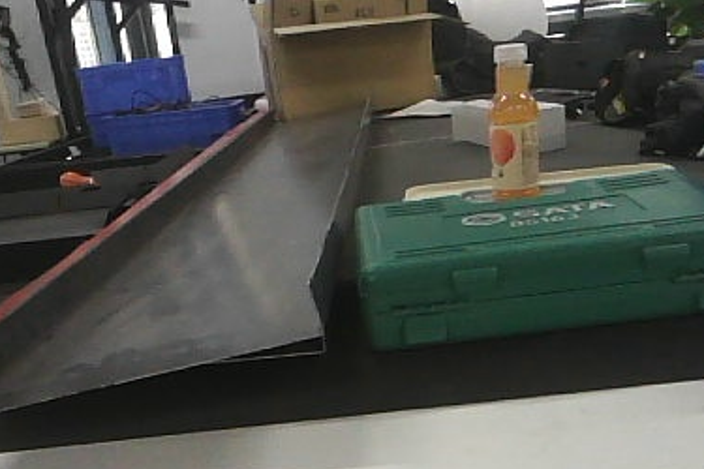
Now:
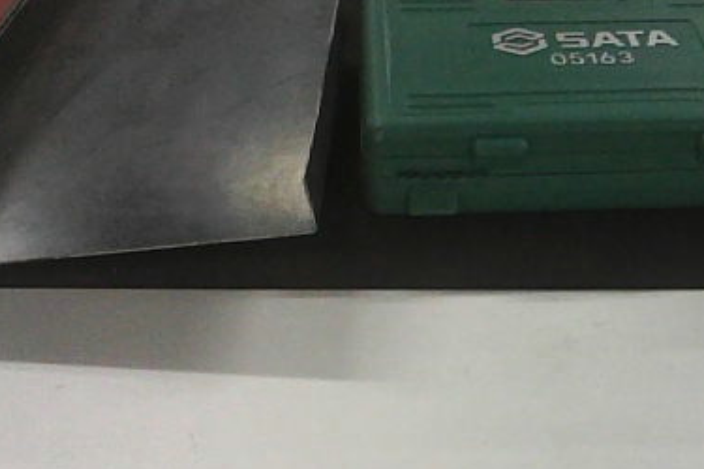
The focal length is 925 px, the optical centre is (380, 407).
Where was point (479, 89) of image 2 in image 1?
[453, 243]
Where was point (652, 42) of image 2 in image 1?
[593, 207]
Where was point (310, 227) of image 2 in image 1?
[319, 332]
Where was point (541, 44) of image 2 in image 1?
[501, 218]
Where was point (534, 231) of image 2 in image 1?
[516, 350]
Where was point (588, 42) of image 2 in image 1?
[540, 213]
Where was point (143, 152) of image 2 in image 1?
[176, 329]
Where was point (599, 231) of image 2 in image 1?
[573, 344]
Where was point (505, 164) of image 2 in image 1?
[481, 291]
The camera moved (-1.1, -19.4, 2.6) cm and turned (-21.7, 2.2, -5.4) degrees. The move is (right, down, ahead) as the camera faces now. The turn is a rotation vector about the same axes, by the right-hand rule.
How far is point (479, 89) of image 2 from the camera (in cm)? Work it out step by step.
Match in image 1: (453, 243)
Lens distortion: small
Without the rotation = (453, 243) rotated by (21.7, -2.2, 5.4) degrees = (461, -156)
Disparity in y = -156 - 89 = -245 px
Pixels from centre = -156 - 407 = -563 px
Depth = (focal length × move down - pixels from centre × move ahead) / disparity = (925 × (-19.4) - (-563) × 2.6) / (-245) = (-17945 - (-1463.8)) / (-245) = -16481.2 / (-245) = 67.3 cm
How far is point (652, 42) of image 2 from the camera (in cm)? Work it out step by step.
Match in image 1: (593, 207)
Lens distortion: small
Without the rotation = (593, 207) rotated by (21.7, -2.2, 5.4) degrees = (628, -185)
Disparity in y = -185 - 42 = -227 px
Pixels from centre = -185 - 407 = -592 px
Depth = (focal length × move down - pixels from centre × move ahead) / disparity = (925 × (-19.4) - (-592) × 2.6) / (-227) = (-17945 - (-1539.2)) / (-227) = -16405.8 / (-227) = 72.3 cm
